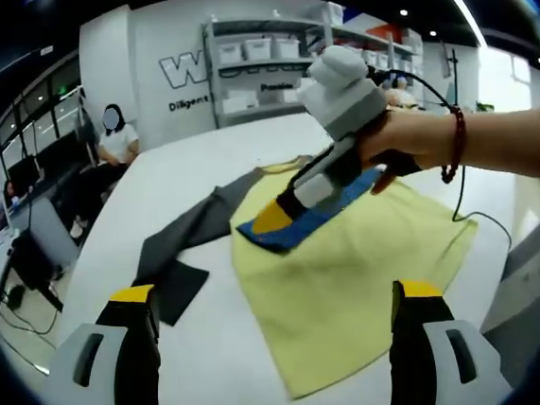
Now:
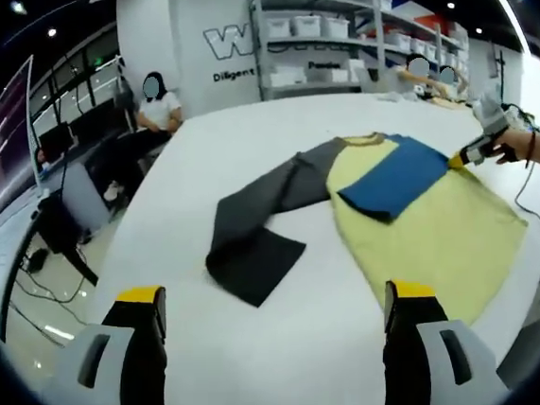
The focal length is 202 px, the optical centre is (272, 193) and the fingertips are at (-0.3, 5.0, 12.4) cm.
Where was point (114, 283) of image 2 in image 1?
[75, 310]
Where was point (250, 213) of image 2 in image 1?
[164, 249]
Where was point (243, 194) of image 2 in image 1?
[163, 233]
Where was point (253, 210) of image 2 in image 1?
[168, 247]
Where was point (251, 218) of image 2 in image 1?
[164, 254]
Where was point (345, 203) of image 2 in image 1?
[243, 237]
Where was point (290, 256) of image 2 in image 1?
[194, 284]
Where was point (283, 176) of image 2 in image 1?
[194, 215]
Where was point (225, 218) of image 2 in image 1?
[146, 254]
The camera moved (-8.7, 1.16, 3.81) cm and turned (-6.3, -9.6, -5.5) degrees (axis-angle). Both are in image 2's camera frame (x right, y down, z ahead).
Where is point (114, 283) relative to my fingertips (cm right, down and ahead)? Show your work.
Same point in image 1: (75, 310)
Lens distortion: too large to triangulate
Depth by eye ≈ 18.7 cm
Right of the camera ≈ -21.1 cm
Down from the camera ≈ 12.1 cm
From the fingertips = (right, down, depth) - fingertips = (-21.1, 12.1, 18.7) - (-0.3, 5.0, 12.4) = (-20.8, 7.1, 6.3) cm
Between the fingers? no
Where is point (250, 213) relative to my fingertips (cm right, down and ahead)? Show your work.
Same point in image 1: (164, 249)
Lens distortion: too large to triangulate
Depth by eye ≈ 26.1 cm
Right of the camera = (x - centre x) × depth / focal length = (250 - 272) × 26.1 / 202 = -2.8 cm
Down from the camera = (y - centre y) × depth / focal length = (213 - 193) × 26.1 / 202 = 2.6 cm
From the fingertips = (right, down, depth) - fingertips = (-2.8, 2.6, 26.1) - (-0.3, 5.0, 12.4) = (-2.5, -2.4, 13.7) cm
Between the fingers? no
